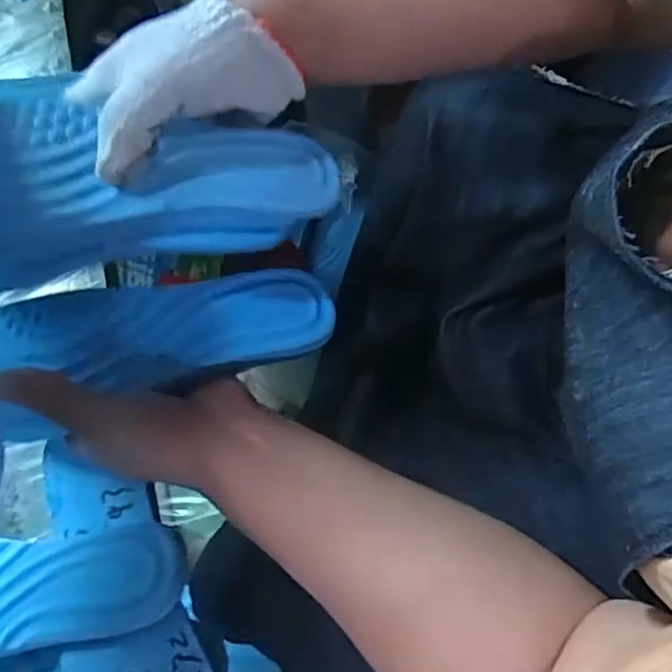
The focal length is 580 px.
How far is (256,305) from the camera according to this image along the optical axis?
1.236 ft

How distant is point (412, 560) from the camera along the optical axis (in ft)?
0.961

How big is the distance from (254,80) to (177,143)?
2.14 inches

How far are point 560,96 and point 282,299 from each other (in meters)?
0.289

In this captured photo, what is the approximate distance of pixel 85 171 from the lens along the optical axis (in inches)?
12.04

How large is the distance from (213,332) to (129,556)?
14.8 cm

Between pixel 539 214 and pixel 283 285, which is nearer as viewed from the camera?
pixel 283 285

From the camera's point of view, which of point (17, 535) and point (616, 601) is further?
point (17, 535)

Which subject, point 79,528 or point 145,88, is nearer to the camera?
point 145,88

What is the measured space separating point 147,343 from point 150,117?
0.132 m

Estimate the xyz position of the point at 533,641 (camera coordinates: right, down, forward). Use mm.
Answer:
(92, 139, 271)

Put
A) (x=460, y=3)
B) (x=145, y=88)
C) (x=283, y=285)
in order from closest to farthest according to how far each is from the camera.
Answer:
(x=145, y=88)
(x=460, y=3)
(x=283, y=285)

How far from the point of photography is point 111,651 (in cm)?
37.5

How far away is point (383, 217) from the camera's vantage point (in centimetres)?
51.4

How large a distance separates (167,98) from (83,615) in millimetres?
299

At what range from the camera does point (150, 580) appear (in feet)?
1.248

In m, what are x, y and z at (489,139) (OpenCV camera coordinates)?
(0.124, -0.159, 0.438)

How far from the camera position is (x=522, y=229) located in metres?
0.444

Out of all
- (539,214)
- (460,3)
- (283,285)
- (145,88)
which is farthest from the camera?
(539,214)

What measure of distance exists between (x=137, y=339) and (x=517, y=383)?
26.2 cm

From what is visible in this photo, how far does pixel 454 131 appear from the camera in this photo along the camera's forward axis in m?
0.446

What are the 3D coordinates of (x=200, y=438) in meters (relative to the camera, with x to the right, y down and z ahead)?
(-0.068, 0.051, 0.318)

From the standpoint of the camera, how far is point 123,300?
0.365 m
